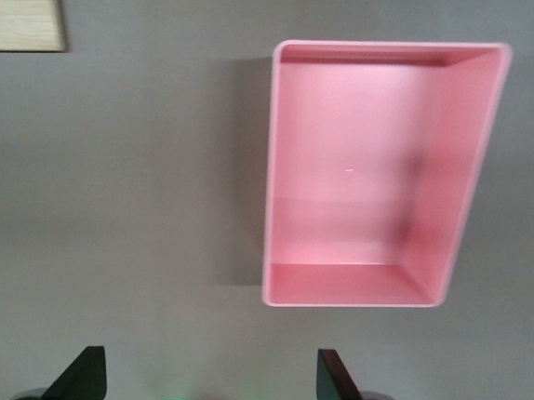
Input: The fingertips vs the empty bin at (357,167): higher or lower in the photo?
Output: Lower
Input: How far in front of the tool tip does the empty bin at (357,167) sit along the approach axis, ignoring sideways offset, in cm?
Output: 36.0 cm
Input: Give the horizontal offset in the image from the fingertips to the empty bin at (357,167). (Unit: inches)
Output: Right: 7.2 in
